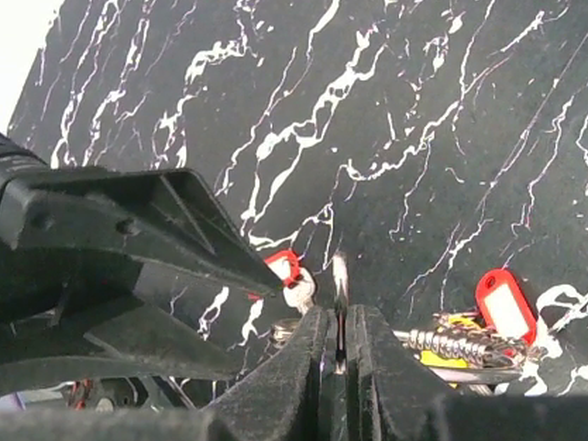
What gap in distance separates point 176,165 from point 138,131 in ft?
0.202

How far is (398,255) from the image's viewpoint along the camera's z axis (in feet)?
1.019

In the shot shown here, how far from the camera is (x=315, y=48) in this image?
1.219 feet

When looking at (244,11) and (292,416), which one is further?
(244,11)

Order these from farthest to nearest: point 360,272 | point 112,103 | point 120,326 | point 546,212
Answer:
point 112,103
point 360,272
point 120,326
point 546,212

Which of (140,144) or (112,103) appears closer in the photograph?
(140,144)

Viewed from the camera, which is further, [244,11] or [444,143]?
[244,11]

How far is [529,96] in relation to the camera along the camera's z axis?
0.275 m

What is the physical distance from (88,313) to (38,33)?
44.1 centimetres

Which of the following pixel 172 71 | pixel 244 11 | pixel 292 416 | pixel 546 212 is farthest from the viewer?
pixel 172 71

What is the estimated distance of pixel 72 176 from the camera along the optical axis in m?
0.225

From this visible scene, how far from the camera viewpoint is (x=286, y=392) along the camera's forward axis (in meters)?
0.086

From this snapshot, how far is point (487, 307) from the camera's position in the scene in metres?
0.271

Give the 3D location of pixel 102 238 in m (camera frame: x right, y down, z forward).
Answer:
(-0.076, 0.008, 0.231)

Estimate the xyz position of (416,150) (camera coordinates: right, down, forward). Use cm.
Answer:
(7.0, -4.0, 31.3)

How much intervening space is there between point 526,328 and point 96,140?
0.410m

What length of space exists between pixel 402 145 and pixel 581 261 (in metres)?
0.119

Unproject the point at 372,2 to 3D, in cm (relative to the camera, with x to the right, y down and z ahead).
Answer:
(5.0, -13.6, 34.6)

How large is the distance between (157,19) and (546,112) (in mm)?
343

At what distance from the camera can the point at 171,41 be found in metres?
0.469

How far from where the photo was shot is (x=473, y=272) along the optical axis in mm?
281

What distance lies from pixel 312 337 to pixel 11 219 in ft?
0.460

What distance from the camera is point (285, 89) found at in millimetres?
383
